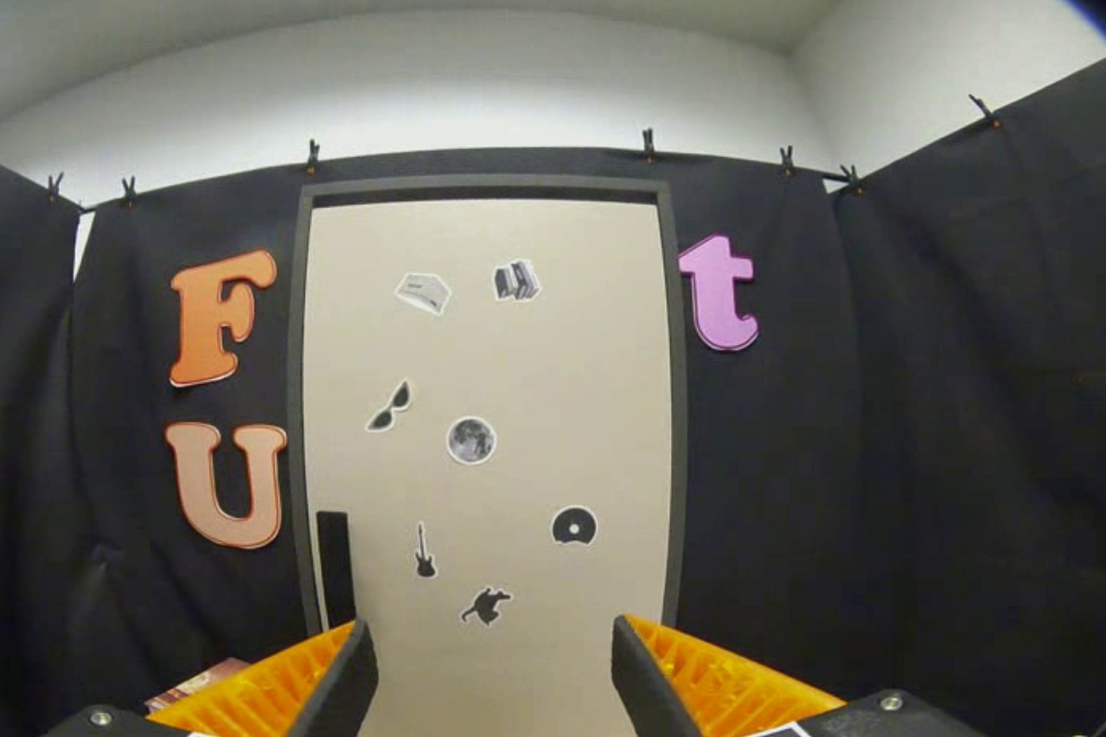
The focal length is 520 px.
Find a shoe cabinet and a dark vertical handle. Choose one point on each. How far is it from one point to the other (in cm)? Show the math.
Shoe cabinet: pixel (486, 485), depth ≈ 46.6 cm
Dark vertical handle: pixel (334, 565), depth ≈ 45.2 cm
Gap in the image plane ≈ 16.7 cm
Depth gap = 46.6 - 45.2 = 1.4 cm
Straight-line distance = √(gap in the image plane² + depth gap²) = √(16.7² + 1.4²) = 16.8 cm
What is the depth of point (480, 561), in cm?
46.5
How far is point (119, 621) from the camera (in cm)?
83.3
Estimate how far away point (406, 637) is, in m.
0.46
